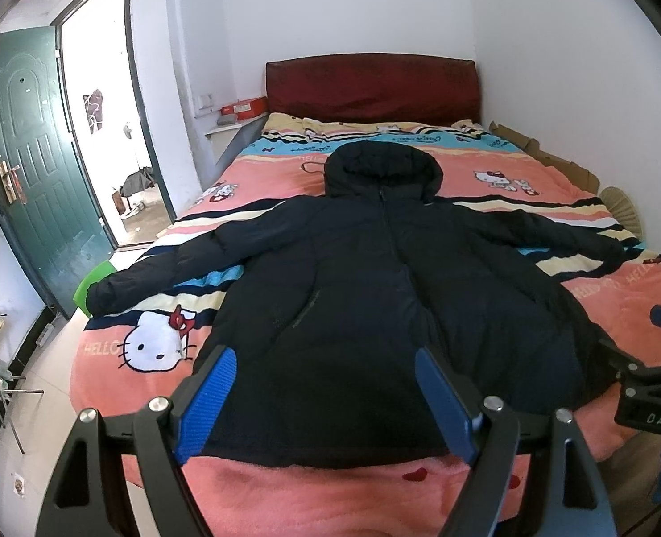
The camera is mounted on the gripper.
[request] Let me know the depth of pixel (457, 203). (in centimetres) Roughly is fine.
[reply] 70
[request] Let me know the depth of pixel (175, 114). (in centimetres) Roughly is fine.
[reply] 111
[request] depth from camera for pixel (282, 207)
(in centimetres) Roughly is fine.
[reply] 59
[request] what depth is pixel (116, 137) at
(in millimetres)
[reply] 1991
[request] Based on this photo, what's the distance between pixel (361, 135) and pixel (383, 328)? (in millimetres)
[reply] 1388
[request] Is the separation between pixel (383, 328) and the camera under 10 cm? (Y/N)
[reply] N
